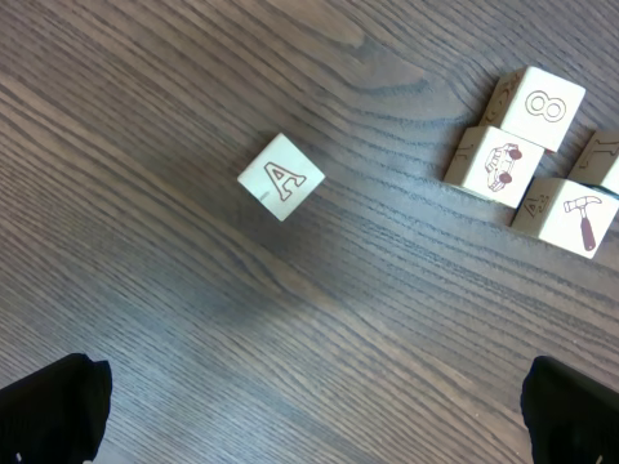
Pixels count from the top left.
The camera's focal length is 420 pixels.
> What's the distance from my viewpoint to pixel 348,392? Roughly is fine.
25 cm
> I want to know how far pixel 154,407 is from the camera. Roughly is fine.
25 cm
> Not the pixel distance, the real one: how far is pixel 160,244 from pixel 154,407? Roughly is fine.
10 cm
